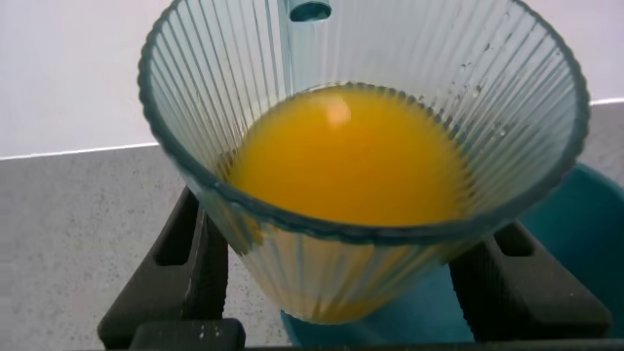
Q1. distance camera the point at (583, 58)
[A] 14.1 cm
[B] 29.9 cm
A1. [B] 29.9 cm

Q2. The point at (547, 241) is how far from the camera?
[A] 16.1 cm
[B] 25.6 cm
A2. [B] 25.6 cm

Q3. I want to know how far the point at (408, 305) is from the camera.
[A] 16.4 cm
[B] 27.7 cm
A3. [B] 27.7 cm

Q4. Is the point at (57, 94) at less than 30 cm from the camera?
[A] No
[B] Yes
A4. [A] No

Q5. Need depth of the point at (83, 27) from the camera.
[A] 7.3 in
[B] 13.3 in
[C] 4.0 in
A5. [B] 13.3 in

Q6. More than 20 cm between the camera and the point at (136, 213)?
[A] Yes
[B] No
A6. [A] Yes

